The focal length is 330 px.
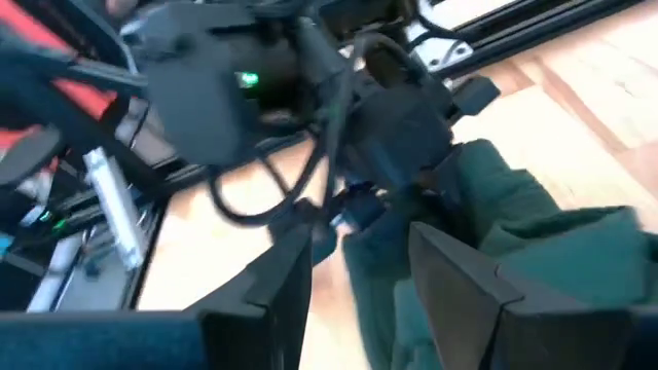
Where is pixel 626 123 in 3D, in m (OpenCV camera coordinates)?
(0.230, -0.048, 0.257)

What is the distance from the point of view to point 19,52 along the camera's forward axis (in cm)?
31.5

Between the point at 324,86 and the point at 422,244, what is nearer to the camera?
the point at 422,244

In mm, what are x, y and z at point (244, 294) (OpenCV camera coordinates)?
(-16, 20, 62)

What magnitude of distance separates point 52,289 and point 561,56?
2.169 ft

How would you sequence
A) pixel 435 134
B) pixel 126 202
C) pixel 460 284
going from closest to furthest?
pixel 460 284 → pixel 435 134 → pixel 126 202

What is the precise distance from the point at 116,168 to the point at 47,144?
4.314ft

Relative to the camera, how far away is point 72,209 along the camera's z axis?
527 mm

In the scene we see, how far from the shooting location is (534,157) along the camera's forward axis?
0.889 feet

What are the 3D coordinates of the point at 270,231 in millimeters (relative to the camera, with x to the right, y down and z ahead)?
(-37, 29, 211)

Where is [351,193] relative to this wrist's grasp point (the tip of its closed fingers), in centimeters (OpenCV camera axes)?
(0.3, -1.4, 10.3)

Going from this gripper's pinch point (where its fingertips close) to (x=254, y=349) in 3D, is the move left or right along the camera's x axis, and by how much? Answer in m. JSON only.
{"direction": "left", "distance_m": 0.022}

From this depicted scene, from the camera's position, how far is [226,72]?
0.145 meters

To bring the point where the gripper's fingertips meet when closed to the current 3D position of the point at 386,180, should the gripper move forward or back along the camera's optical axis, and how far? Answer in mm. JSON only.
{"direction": "forward", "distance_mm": 64}

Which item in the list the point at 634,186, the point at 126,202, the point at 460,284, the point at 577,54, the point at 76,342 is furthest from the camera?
the point at 126,202

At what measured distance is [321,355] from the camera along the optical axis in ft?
0.799

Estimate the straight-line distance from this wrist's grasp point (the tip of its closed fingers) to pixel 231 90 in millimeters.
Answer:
89

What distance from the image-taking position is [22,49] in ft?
1.029

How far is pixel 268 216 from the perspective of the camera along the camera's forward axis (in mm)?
208

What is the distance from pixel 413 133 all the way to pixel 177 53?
0.114 metres

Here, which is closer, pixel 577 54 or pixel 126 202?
pixel 577 54

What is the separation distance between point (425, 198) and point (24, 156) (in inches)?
64.29

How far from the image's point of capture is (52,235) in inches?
20.14

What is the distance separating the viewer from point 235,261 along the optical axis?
0.340m

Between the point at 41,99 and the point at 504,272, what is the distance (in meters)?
0.448

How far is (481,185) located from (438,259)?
0.148 meters

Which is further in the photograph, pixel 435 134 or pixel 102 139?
pixel 102 139
